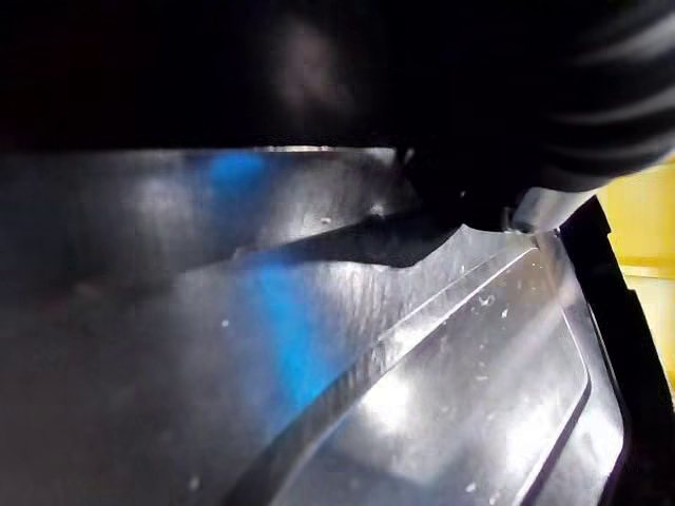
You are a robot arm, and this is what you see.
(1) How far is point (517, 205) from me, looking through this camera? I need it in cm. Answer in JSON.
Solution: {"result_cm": 7.5}
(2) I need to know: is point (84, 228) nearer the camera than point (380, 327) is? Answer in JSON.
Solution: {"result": true}
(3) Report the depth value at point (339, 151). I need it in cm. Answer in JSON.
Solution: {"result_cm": 8.0}
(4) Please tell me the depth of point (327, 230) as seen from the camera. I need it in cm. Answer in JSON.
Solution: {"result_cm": 8.0}
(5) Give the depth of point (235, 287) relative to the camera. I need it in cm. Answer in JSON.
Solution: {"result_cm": 6.5}
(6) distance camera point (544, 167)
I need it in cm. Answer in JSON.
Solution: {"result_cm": 6.6}
